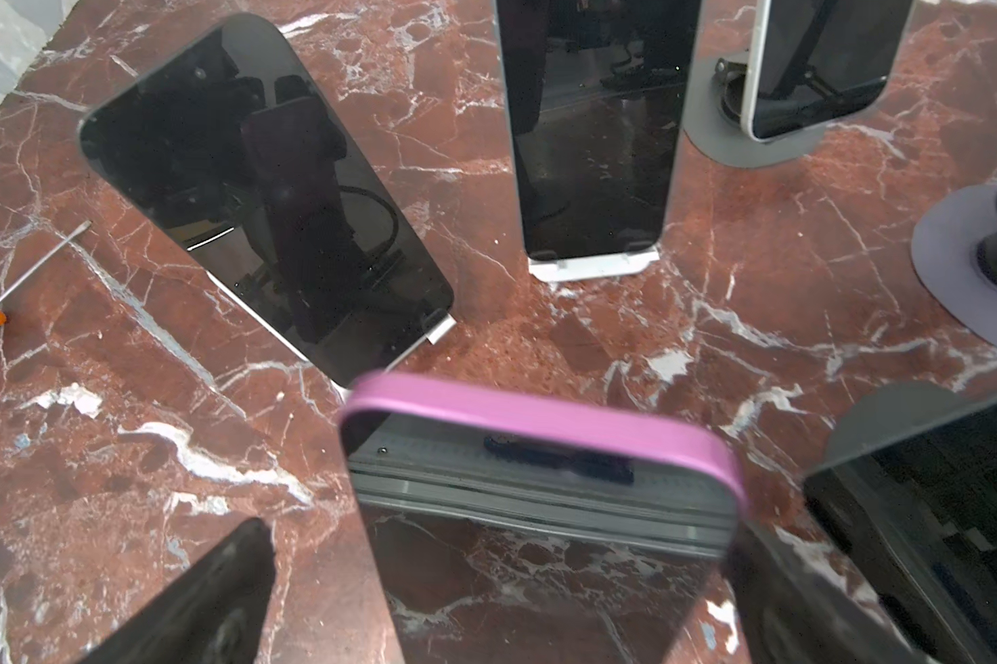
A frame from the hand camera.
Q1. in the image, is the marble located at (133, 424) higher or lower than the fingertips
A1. In the image, the marble located at (133, 424) appears higher than the fingertips.

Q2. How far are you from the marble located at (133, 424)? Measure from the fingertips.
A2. 265 millimeters.

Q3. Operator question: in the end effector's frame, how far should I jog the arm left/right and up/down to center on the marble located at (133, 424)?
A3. The gripper should go 207 millimeters left and 96 millimeters down.

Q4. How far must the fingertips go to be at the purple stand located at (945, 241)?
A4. roughly 278 millimeters

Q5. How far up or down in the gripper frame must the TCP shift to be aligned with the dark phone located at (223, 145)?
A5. Jog 56 millimeters up.

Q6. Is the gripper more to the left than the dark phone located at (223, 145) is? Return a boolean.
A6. false

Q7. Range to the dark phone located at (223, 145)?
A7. Looks like 157 millimeters.

